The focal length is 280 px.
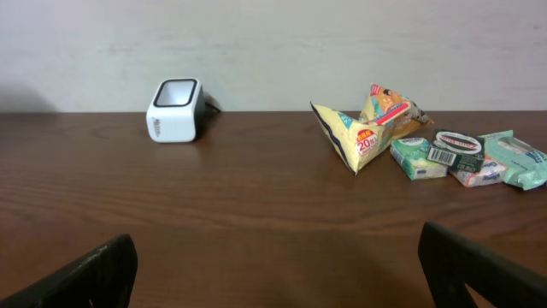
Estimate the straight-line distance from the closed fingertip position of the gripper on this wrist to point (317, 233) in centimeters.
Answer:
23.7

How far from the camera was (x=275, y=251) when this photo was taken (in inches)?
11.77

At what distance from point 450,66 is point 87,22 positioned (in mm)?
720

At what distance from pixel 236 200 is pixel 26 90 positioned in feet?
2.086

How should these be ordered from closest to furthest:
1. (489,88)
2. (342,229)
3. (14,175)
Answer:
(342,229) → (14,175) → (489,88)

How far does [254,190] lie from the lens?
0.390 metres

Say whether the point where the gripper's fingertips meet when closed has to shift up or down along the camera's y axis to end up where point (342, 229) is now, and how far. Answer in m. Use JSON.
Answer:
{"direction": "down", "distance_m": 0.054}

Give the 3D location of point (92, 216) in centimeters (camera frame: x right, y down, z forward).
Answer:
(-23.1, 8.3, 35.6)

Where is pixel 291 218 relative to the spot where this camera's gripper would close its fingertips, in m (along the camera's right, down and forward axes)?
(0.025, 0.045, 0.244)

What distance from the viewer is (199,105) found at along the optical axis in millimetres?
531

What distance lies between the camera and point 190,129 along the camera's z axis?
19.03 inches

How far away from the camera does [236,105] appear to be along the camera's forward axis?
2.009 feet

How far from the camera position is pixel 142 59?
1.905 feet

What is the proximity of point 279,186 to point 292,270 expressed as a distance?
0.444ft

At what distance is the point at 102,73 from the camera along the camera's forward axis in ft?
1.991

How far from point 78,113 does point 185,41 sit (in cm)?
34.4

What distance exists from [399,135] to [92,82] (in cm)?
65.1

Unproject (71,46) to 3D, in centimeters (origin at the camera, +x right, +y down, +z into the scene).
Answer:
(-42.4, -22.5, 58.3)

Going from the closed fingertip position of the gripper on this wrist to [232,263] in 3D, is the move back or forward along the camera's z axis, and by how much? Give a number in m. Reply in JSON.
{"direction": "forward", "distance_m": 0.193}

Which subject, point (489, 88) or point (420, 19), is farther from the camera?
point (489, 88)

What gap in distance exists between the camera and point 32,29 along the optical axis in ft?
1.881

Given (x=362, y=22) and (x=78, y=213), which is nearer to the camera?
(x=78, y=213)

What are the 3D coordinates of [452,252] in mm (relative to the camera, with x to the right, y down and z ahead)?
(51, 28, 77)

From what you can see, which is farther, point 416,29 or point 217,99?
point 217,99

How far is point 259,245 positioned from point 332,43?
400 mm

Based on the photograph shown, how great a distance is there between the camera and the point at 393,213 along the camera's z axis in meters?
0.338

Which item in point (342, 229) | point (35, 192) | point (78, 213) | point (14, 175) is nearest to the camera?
point (342, 229)
